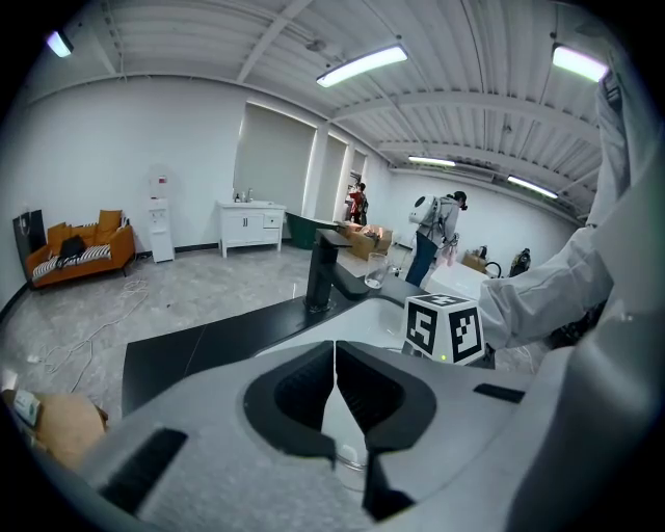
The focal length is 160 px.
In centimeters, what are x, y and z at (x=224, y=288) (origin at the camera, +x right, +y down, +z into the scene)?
(-110.9, 24.1, 144.1)

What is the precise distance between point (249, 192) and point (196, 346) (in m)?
2.653

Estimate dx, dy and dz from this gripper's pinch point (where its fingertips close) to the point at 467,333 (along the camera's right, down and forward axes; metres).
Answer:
(0.129, 0.015, 0.012)

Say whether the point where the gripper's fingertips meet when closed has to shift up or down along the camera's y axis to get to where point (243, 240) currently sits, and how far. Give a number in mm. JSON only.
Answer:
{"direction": "up", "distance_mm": 424}

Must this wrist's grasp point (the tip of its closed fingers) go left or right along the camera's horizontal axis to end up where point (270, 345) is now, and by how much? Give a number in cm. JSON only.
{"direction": "left", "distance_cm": 11.1}

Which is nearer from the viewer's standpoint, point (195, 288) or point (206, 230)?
point (195, 288)

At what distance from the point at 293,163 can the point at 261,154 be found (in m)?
0.669

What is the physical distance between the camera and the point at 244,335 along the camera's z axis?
242 mm

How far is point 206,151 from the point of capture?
1578 millimetres

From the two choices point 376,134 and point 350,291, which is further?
point 376,134

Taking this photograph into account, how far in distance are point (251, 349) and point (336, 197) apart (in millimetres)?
4044

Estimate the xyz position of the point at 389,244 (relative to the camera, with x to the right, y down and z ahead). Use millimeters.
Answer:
(1286, -460, 3362)

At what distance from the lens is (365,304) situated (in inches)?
16.86

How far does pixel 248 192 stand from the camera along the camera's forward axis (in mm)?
2234

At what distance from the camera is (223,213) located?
1.811m

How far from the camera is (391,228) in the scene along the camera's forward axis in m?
4.961

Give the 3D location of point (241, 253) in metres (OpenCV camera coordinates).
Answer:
(-1.422, -0.194, 2.278)

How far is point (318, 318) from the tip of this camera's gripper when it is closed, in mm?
224

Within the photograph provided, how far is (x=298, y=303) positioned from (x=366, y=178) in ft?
15.067

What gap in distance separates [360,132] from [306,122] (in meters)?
1.323

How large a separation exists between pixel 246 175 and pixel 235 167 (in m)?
0.227

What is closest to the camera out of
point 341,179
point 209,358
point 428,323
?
point 428,323

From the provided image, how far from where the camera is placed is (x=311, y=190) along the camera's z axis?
3118mm

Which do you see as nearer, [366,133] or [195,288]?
[195,288]

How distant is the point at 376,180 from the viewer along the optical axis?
4.306 metres

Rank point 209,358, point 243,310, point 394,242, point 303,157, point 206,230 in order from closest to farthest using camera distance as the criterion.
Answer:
point 209,358, point 243,310, point 206,230, point 303,157, point 394,242

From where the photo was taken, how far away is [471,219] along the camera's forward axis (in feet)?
10.480
